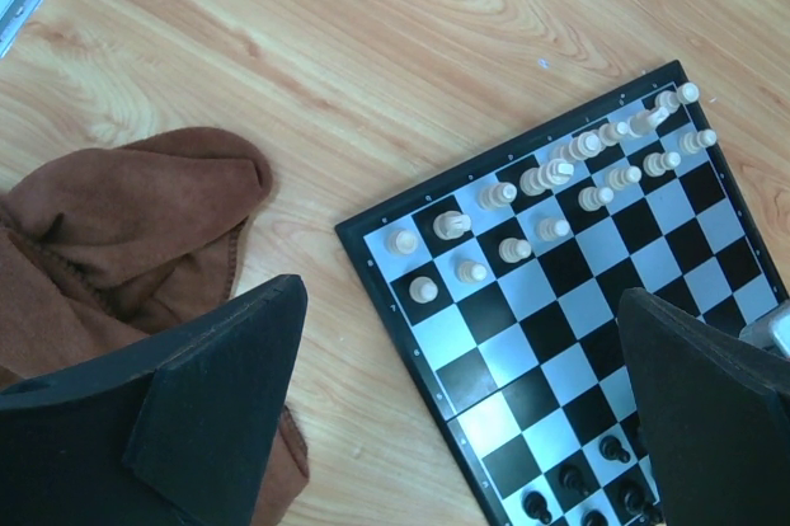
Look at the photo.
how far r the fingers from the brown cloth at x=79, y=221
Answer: Distance is 9.5 inches.
